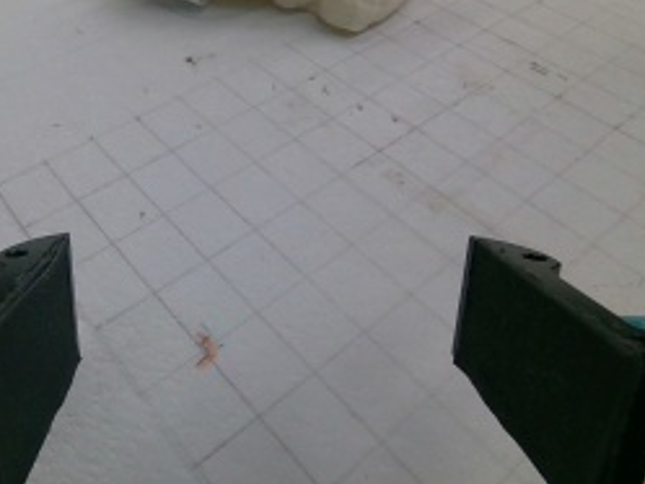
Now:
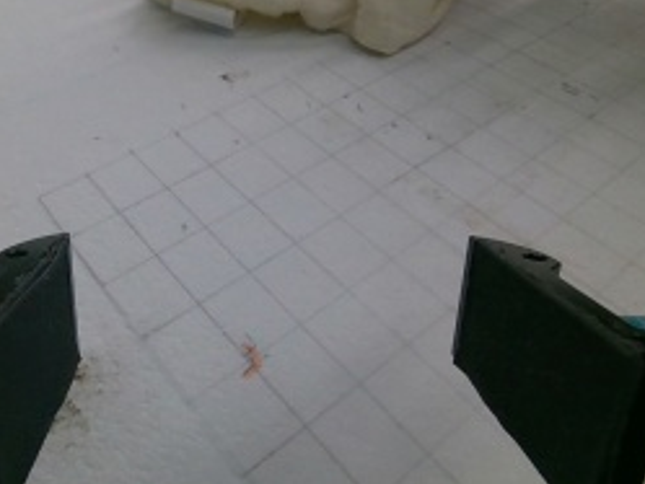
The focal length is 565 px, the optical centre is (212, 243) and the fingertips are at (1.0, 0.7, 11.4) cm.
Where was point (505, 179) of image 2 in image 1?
[470, 161]
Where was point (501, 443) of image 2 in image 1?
[456, 432]
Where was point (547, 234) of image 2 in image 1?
[510, 217]
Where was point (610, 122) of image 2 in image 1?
[577, 102]
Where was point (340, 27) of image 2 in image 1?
[307, 5]
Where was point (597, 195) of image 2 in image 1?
[561, 176]
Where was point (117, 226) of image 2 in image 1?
[75, 214]
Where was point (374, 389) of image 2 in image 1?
[329, 378]
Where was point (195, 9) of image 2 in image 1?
out of view
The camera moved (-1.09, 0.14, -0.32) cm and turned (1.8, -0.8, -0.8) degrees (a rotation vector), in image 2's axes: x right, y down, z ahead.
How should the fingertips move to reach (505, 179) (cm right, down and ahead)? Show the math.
Match in image 1: (470, 161)
Lens distortion: small
Corrected for the turn = (470, 161) rotated by (-1.8, 0.8, 0.8) degrees = (480, 182)
Shift in x = 480 - 505 = -25 px
Pixels from centre = 480 - 212 = 268 px
Depth = (focal length * move right - pixels from centre * move ahead) / shift = (565 * (-1.09) - 268 * (-0.32)) / (-25) = (-615.85 - (-85.76)) / (-25) = -530.09 / (-25) = 21.2 cm
Right of the camera = (x - centre x) * depth / focal length = (505 - 212) * 21.2 / 565 = 11.0 cm
Down from the camera = (y - centre y) * depth / focal length = (179 - 243) * 21.2 / 565 = -2.4 cm
From the fingertips = (right, down, depth) - fingertips = (11.0, -2.4, 21.2) - (1.0, 0.7, 11.4) = (10.0, -3.1, 9.8) cm
Is that point where the fingertips would close? no
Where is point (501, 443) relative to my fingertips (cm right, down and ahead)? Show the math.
Match in image 1: (456, 432)
Lens distortion: small
Corrected for the turn = (456, 432) rotated by (-1.8, 0.8, 0.8) degrees = (465, 457)
Shift in x = 465 - 501 = -36 px
Pixels from centre = 465 - 212 = 253 px
Depth = (focal length * move right - pixels from centre * move ahead) / shift = (565 * (-1.09) - 253 * (-0.32)) / (-36) = (-615.85 - (-80.96)) / (-36) = -534.89 / (-36) = 14.9 cm
Right of the camera = (x - centre x) * depth / focal length = (501 - 212) * 14.9 / 565 = 7.6 cm
Down from the camera = (y - centre y) * depth / focal length = (443 - 243) * 14.9 / 565 = 5.3 cm
From the fingertips = (right, down, depth) - fingertips = (7.6, 5.3, 14.9) - (1.0, 0.7, 11.4) = (6.6, 4.6, 3.5) cm
Is that point where the fingertips would close? no
